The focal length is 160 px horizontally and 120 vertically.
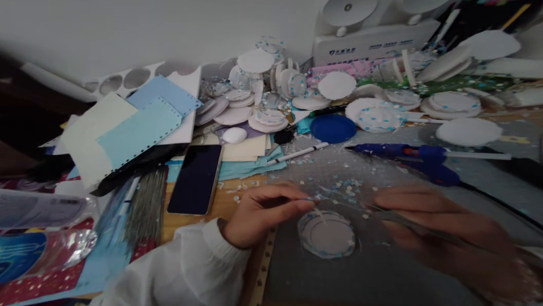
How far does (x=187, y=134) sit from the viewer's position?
0.296 metres

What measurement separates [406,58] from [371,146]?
7.86 inches

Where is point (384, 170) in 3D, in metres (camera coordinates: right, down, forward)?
(0.178, 0.035, 0.275)

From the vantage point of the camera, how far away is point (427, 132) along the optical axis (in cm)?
30.7

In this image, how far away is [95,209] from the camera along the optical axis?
296 mm

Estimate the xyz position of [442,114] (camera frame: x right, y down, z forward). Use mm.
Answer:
(310, -94, 309)

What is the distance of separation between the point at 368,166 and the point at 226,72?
0.429 meters

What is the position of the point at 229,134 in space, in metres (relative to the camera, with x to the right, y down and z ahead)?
(-0.085, -0.050, 0.323)

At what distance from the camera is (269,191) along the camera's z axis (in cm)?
19.8

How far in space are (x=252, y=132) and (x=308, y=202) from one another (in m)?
0.217

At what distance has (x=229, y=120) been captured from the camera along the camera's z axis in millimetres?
326

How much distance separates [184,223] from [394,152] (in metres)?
0.342

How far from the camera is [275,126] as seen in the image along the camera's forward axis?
312 millimetres

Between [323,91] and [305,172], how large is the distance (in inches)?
8.12

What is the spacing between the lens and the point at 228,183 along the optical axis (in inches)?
11.75

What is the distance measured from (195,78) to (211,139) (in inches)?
6.98

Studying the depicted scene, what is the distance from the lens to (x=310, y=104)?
13.44 inches

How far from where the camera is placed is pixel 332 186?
0.888 feet
